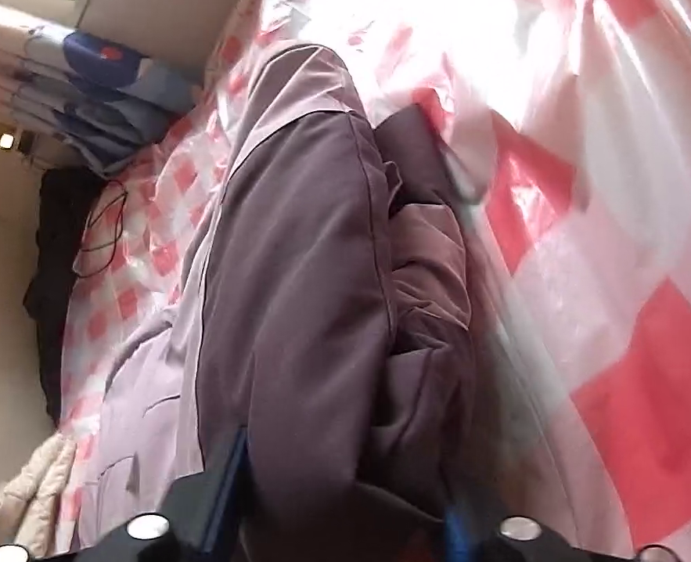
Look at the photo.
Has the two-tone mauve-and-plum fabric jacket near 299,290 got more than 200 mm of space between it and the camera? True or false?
false

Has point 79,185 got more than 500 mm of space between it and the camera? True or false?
true

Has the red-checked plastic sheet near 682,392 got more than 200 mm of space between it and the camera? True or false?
false

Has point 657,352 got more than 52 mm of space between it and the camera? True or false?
true

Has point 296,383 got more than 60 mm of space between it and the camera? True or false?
true

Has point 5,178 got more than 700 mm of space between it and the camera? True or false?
true

